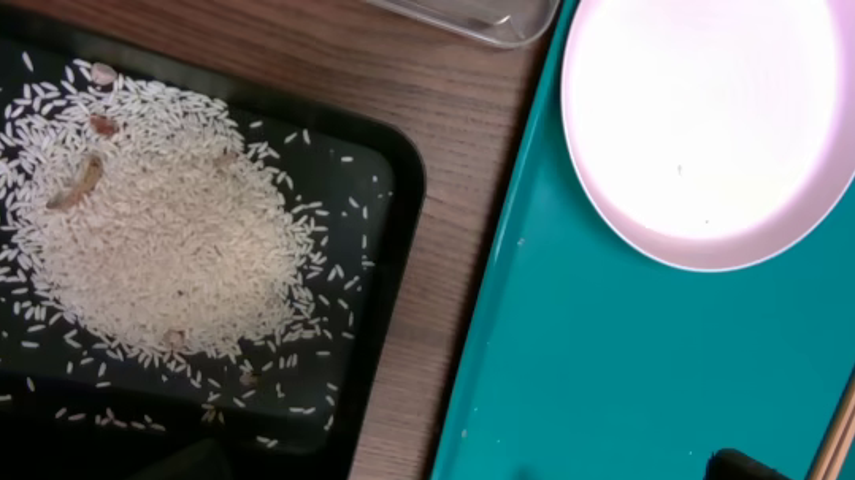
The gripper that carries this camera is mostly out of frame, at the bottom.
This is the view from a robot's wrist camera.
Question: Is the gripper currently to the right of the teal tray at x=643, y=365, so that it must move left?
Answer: No.

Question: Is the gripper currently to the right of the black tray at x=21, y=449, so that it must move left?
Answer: Yes.

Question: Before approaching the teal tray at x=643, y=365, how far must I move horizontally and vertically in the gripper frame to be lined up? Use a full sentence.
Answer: To line the gripper up with the teal tray at x=643, y=365 in its own frame, it should move 10.4cm to the right and 10.6cm down.

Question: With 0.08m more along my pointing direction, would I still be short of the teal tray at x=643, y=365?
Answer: Yes.

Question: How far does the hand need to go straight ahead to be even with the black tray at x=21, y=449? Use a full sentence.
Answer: Counting only the direction the gripper points, the black tray at x=21, y=449 is ahead of the jaw tips by 10.9cm.

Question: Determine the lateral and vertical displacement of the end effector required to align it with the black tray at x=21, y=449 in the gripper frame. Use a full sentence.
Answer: To center the black tray at x=21, y=449 on the tool axis, the gripper moves 20.8cm to the left and 10.0cm down.

